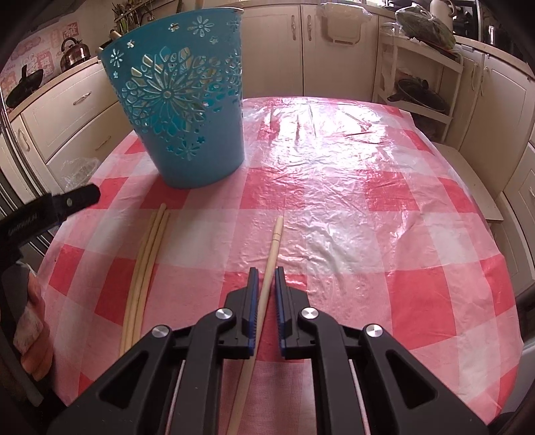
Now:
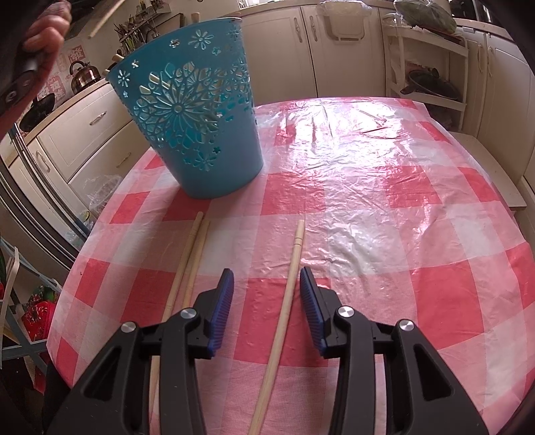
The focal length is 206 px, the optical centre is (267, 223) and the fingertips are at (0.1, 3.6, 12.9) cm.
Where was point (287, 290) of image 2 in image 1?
[264, 286]
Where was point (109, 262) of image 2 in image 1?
[84, 249]
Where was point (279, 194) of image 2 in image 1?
[259, 189]
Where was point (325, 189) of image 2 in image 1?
[305, 187]
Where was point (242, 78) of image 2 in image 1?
[235, 69]
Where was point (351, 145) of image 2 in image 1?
[334, 146]
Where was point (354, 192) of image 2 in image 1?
[333, 193]
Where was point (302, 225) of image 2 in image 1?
[281, 221]
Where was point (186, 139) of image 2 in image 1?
[171, 126]
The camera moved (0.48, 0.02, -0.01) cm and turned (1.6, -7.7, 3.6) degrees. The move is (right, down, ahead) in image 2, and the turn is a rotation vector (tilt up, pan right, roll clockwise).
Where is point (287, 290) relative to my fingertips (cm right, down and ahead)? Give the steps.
Same point in image 1: (264, 286)
Lens distortion: small
Corrected for the turn = (264, 286) rotated by (-1.6, 7.7, -3.6) degrees = (296, 292)
Shift in x = 296 - 287 = 9 px, too small to triangulate
Depth by eye ≈ 12.6 cm
Right of the camera ≈ 1.3 cm
Down from the camera ≈ 4.3 cm
Offset = (right, down, depth) - fingertips = (1.3, 4.3, 12.6) - (0.1, 3.6, 12.9) = (1.2, 0.7, -0.3) cm
Between the fingers? yes
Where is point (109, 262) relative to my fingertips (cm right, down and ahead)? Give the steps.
Same point in image 1: (84, 249)
Lens distortion: too large to triangulate
Depth by eye ≈ 18.0 cm
Right of the camera ≈ -18.0 cm
Down from the camera ≈ 4.4 cm
Offset = (right, down, depth) - fingertips = (-18.0, 4.4, 18.0) - (0.1, 3.6, 12.9) = (-18.1, 0.8, 5.1) cm
Between the fingers? no
